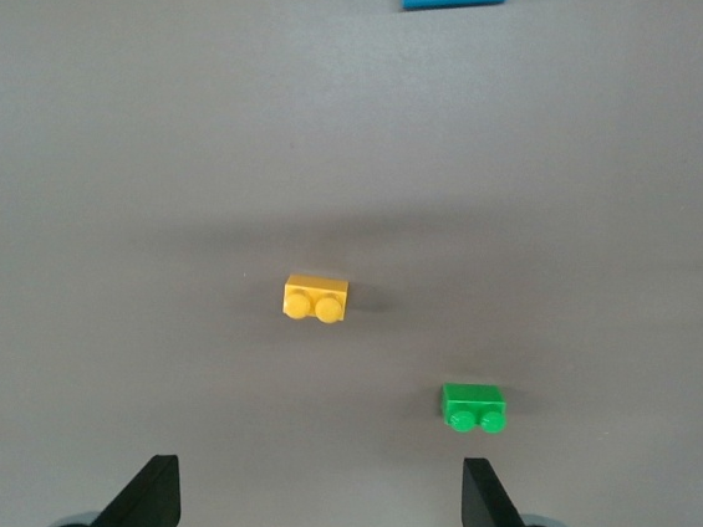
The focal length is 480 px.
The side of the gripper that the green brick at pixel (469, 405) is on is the right.
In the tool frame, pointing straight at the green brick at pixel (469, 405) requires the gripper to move down.
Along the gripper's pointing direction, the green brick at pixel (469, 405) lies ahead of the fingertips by 35 cm.
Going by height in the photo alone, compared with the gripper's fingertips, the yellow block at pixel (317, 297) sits higher.
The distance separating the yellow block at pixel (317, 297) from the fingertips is 33 cm.
